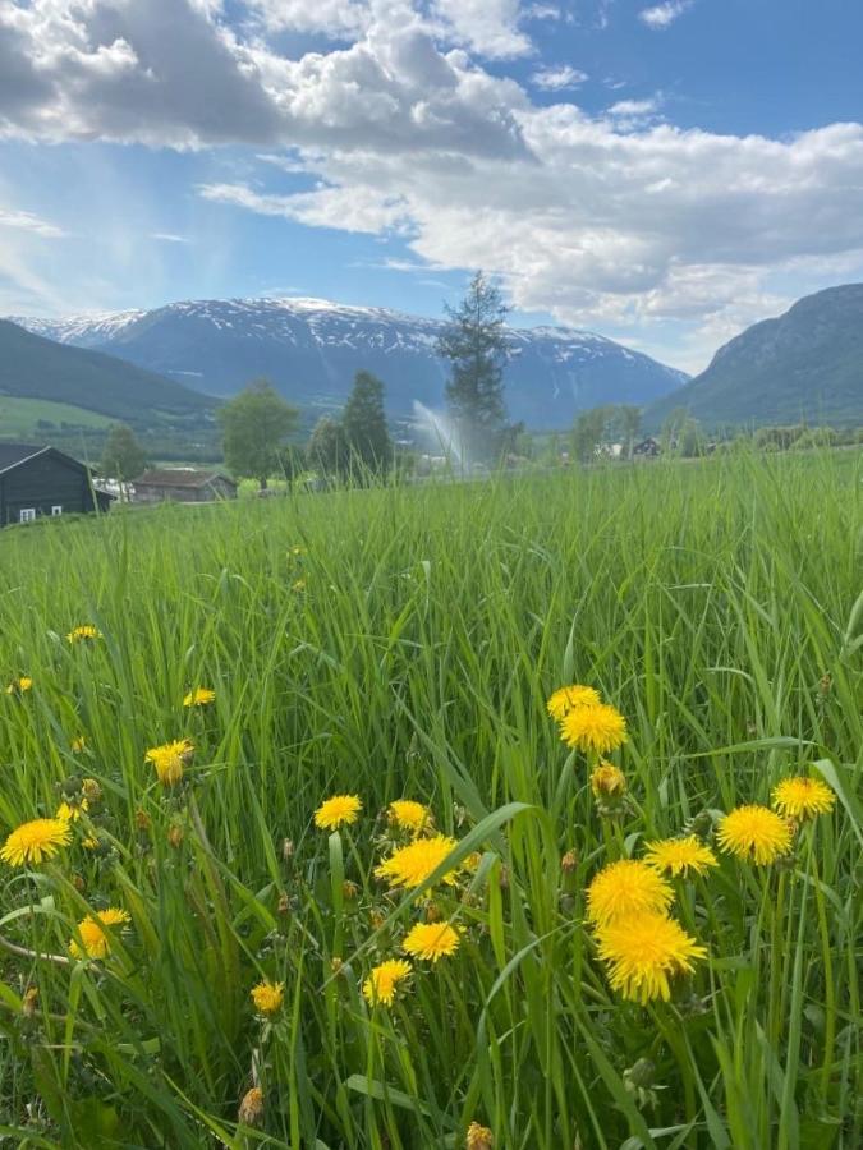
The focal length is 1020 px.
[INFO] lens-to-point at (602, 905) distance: 0.421 meters
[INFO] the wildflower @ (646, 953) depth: 0.416 meters
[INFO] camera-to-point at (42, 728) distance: 0.585 meters
